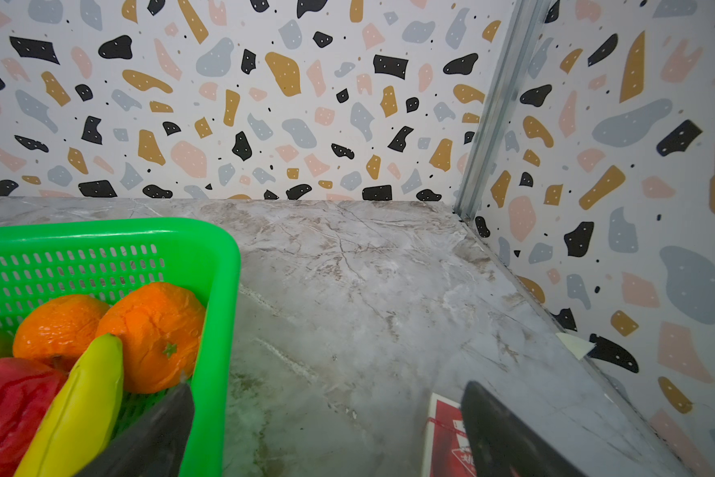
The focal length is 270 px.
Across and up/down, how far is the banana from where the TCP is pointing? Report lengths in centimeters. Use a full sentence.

Relative to where the gripper currently aims, the banana lies 12.7 cm left and 5.3 cm down.

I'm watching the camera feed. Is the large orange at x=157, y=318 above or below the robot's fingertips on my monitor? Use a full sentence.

In the picture, the large orange at x=157, y=318 is above the robot's fingertips.

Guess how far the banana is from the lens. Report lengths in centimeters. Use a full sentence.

The banana is at a depth of 14.0 cm.

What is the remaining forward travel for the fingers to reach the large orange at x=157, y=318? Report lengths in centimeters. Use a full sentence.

Looking down the gripper's axis, the fingertips are behind the large orange at x=157, y=318 by 7.7 cm.

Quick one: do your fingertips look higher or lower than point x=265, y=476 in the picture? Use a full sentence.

The fingertips are higher in the picture.

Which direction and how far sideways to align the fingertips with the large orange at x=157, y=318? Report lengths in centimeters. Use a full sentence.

The left/right displacement of the large orange at x=157, y=318 relative to the tool tip is 11.0 cm left.

